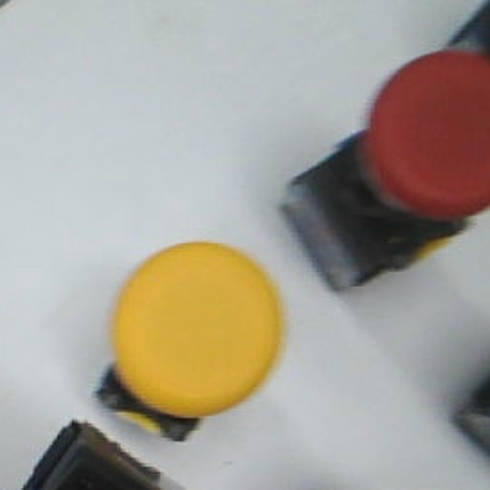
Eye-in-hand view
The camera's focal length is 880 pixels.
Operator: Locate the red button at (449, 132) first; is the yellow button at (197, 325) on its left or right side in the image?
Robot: left
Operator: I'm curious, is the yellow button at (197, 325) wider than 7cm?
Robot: no
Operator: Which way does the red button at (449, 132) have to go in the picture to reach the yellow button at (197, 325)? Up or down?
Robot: down
